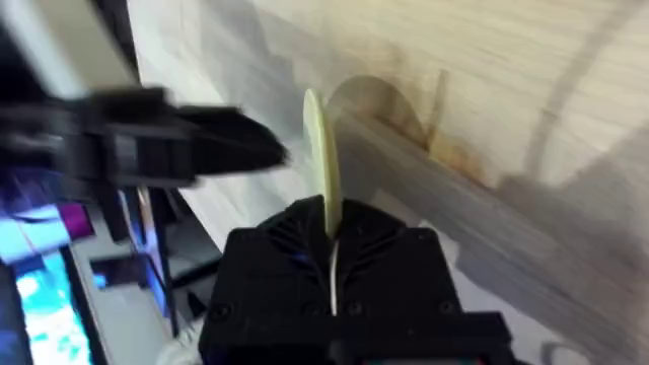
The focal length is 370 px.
**Question:** Is the plate seen at column 321, row 152 out past 46 cm from the camera?
**Answer:** no

**Question:** What is the depth value of the spot at column 266, row 158, in centimetres?
**Answer:** 23.8 cm

**Question:** The spot at column 549, row 257 closer than 9 cm to the lens?
**Answer:** no

**Question:** In this picture, how far from the camera is the spot at column 84, row 331, in centimetres?
**Answer:** 236.6 cm

